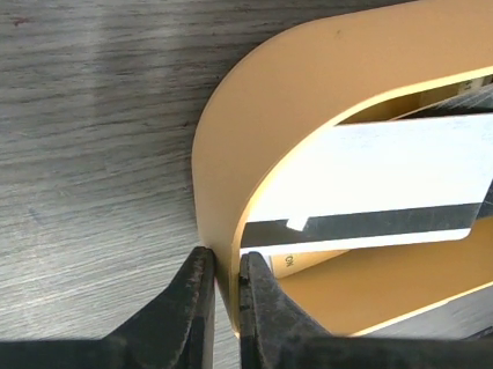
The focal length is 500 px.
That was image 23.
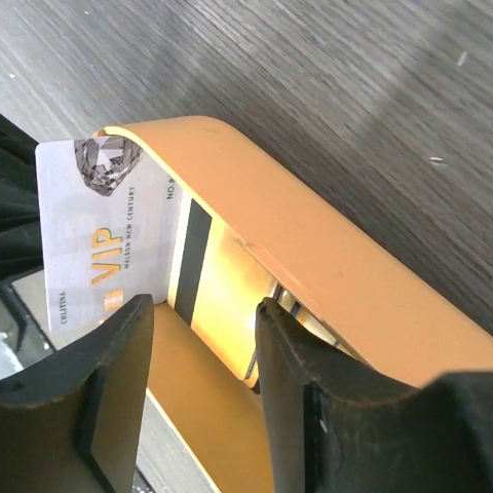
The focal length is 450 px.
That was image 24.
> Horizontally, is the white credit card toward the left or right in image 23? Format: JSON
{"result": "right"}
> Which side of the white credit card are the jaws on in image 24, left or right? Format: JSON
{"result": "right"}
